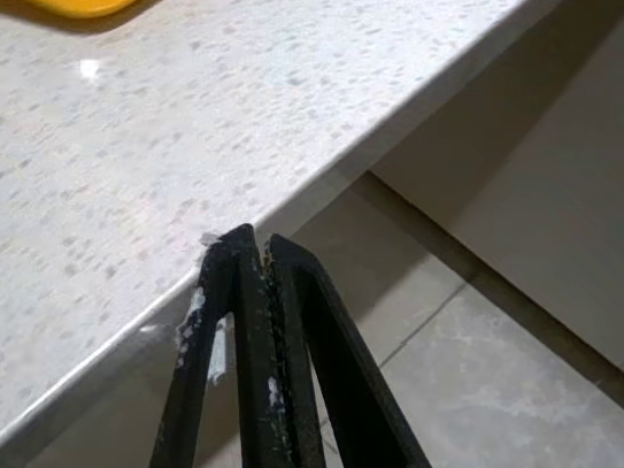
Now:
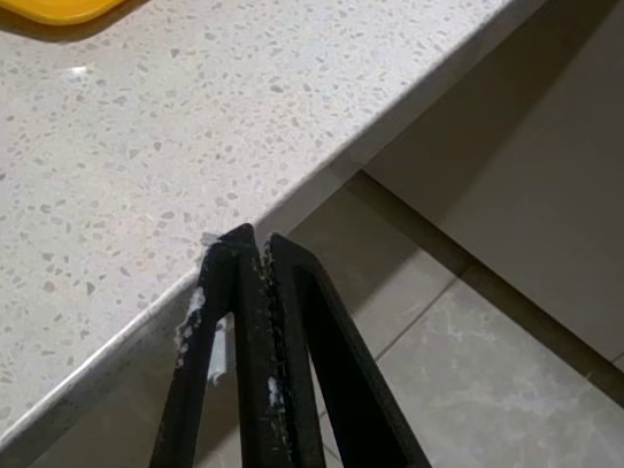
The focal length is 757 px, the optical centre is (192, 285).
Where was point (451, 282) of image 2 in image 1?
[460, 286]
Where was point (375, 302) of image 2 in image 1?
[384, 305]
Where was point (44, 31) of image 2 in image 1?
[66, 23]
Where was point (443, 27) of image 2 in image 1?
[458, 24]
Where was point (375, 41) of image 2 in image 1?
[391, 38]
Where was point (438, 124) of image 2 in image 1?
[450, 128]
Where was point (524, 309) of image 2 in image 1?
[533, 315]
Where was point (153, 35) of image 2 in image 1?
[174, 28]
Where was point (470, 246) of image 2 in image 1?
[480, 251]
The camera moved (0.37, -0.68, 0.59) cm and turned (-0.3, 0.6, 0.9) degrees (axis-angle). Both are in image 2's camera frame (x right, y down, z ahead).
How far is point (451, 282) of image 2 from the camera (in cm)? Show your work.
Match in image 1: (460, 286)
Lens distortion: small
Without the rotation = (460, 286) rotated by (0.3, -0.6, -0.9) degrees = (451, 278)
Disparity in y = 278 − 282 = -4 px, too small to triangulate
Depth ≈ 122.4 cm
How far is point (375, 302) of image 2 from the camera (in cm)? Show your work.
Match in image 1: (384, 305)
Lens distortion: small
Without the rotation = (384, 305) rotated by (0.3, -0.6, -0.9) degrees = (376, 298)
Disparity in y = 298 − 302 = -4 px, too small to triangulate
Depth ≈ 120.8 cm
